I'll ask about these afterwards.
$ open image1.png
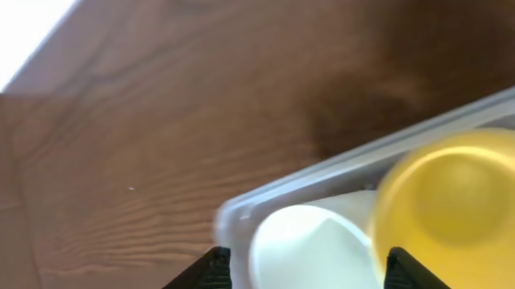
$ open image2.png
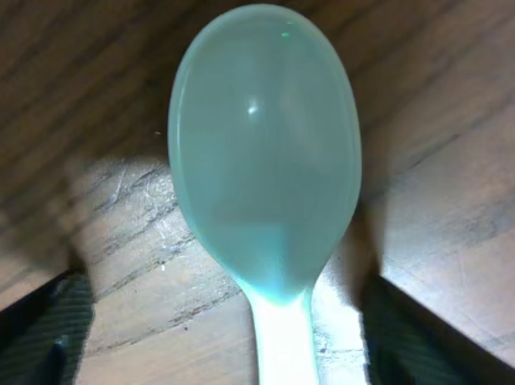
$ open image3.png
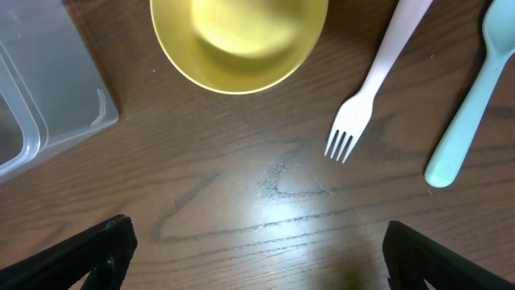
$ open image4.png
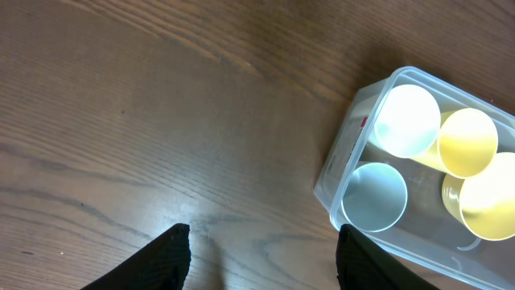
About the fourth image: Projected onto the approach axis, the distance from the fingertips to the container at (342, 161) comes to 18.7 cm.
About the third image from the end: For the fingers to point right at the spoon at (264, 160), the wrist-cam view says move up.
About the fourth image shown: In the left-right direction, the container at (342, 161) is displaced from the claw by 9.4 cm right.
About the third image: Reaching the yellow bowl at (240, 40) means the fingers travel 1.3 cm left, 5.9 cm up and 16.0 cm forward.
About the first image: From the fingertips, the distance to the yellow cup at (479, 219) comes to 13.0 cm.
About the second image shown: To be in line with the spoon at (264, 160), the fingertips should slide 0.8 cm right.
